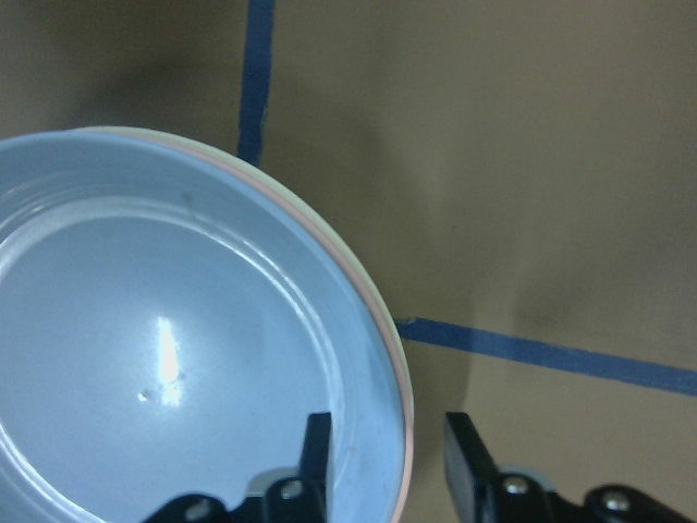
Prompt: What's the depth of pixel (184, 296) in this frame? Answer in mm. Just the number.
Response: 197

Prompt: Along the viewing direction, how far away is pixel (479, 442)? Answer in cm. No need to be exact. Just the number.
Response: 14

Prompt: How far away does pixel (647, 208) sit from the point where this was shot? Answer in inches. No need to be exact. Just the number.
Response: 7

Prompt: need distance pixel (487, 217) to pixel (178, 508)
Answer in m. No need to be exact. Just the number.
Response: 0.13

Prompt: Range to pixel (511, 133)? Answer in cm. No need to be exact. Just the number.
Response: 17

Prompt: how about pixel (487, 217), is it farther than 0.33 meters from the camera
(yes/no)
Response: no

